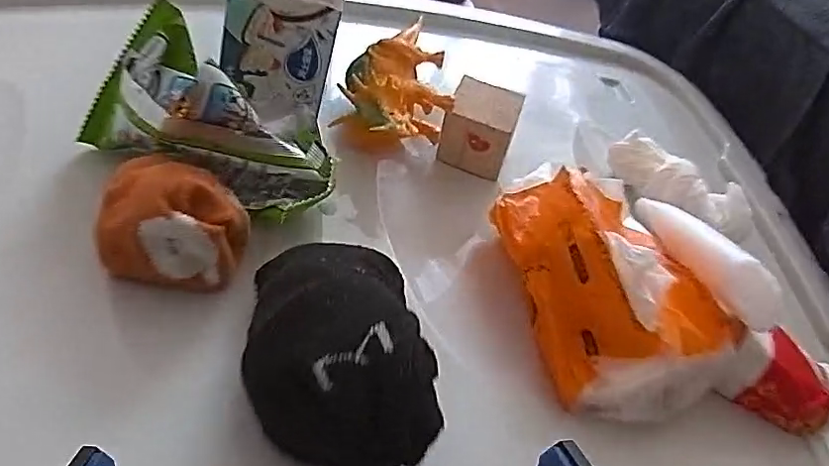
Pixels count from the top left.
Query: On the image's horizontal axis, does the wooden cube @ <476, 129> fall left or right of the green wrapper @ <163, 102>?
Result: right
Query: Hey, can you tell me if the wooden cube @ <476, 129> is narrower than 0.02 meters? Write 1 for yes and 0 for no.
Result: 0
